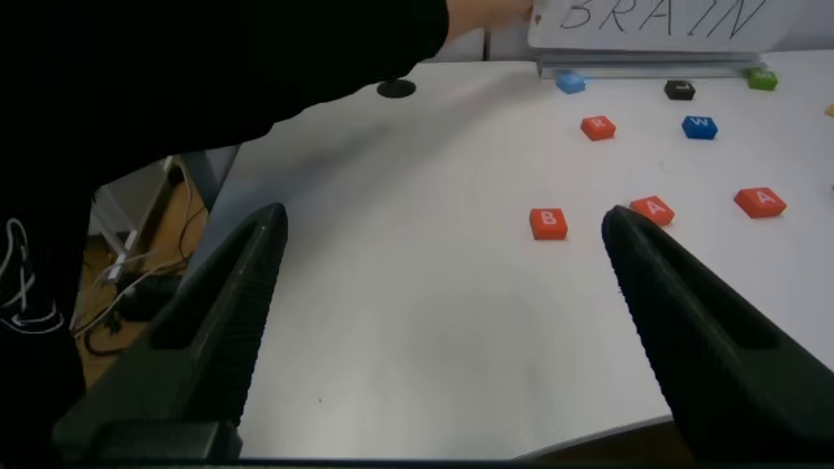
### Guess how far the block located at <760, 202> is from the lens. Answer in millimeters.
~420 millimeters

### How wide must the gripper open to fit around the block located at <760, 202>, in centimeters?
~4 centimeters

